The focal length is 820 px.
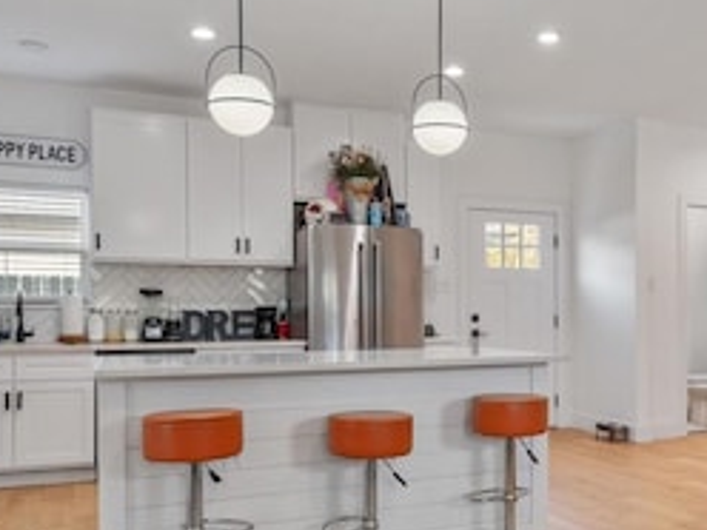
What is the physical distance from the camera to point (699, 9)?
445cm

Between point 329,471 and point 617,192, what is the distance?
4476mm

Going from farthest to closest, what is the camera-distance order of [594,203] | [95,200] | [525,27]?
[594,203] → [95,200] → [525,27]

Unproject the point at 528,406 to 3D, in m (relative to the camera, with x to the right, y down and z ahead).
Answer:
(0.77, 0.62, 3.48)

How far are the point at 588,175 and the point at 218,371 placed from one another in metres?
5.11

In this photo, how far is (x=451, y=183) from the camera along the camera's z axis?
7418mm

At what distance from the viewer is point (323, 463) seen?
3615mm

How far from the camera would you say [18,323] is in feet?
20.3

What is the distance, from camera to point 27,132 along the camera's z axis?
6.49 meters

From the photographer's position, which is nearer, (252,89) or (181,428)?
(181,428)

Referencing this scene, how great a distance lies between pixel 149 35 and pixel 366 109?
1.98 meters

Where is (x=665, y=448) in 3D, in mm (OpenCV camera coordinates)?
(2525, 1485, 6205)

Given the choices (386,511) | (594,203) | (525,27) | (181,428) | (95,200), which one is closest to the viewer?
(181,428)

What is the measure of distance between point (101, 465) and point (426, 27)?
3061 millimetres

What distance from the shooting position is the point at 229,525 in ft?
11.1

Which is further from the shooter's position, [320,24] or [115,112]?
[115,112]

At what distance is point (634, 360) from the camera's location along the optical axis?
665 centimetres

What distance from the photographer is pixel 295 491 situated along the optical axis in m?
3.57

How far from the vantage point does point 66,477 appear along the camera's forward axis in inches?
233

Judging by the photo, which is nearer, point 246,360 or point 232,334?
point 246,360

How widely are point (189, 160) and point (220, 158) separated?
221 mm

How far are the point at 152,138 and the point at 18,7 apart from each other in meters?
1.46

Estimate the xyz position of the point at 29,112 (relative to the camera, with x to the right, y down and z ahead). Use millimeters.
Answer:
(-2222, -1052, 6508)
